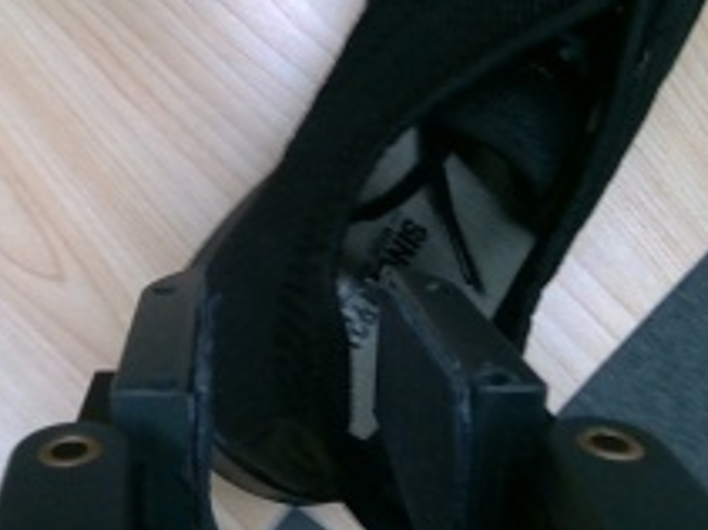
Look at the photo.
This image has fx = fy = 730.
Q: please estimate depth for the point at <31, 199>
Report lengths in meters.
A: The depth is 0.214 m.
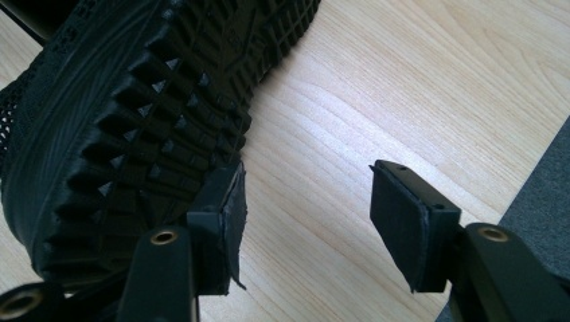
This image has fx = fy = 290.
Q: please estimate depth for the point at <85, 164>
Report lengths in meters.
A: The depth is 0.083 m.
